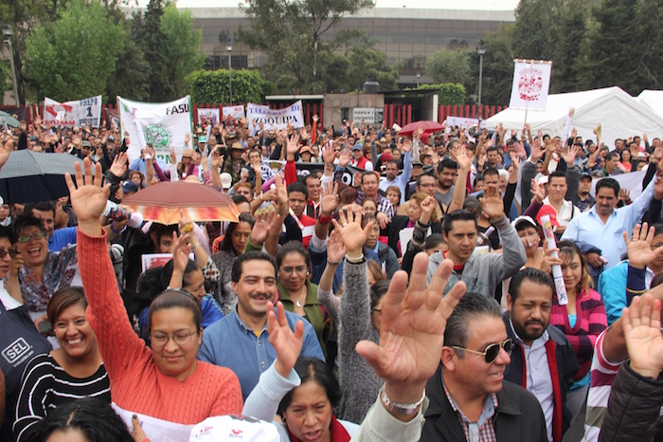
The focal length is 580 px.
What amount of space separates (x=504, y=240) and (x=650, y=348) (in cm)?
174

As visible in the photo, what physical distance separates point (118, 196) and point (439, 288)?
5314 mm

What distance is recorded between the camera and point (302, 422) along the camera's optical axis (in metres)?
2.44

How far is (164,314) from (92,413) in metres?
0.59

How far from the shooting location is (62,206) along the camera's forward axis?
6.00 m

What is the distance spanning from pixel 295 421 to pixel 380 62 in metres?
57.9

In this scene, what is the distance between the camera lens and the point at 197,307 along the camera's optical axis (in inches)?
107

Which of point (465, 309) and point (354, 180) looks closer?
point (465, 309)

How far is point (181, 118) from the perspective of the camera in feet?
33.8

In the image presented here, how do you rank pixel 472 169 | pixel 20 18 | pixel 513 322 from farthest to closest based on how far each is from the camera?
pixel 20 18, pixel 472 169, pixel 513 322

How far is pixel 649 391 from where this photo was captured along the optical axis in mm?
1984

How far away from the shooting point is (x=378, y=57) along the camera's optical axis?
56.7 meters

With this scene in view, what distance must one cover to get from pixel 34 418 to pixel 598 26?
46069mm

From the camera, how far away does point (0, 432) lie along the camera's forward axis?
2.77 meters

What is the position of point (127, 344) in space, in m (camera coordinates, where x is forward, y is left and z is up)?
(2.54, 0.90, -0.54)

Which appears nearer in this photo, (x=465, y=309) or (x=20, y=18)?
(x=465, y=309)

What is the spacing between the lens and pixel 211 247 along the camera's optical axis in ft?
18.3

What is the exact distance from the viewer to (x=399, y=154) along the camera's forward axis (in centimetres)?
1143

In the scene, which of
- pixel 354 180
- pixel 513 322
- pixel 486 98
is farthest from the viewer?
pixel 486 98

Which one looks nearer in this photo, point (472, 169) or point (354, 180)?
point (354, 180)

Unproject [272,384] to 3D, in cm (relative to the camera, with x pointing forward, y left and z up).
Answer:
(220, 22, -62)

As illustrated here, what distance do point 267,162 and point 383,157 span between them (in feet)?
9.42

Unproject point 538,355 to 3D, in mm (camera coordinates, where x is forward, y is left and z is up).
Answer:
(3068, -1097, -710)
